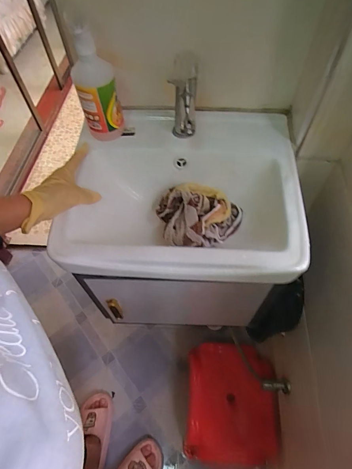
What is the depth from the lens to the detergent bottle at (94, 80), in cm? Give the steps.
Edges: (77, 23), (115, 138)
True size parallel to the image plane ≈ 21.5 cm
Size in the image = sqrt((115 - 77)^2 + (138 - 23)^2) = 121 px
Focal length ≈ 300 px
Distance from the camera = focal length * true size / size in the image = 300 * 21.5 / 121 = 53.3 cm
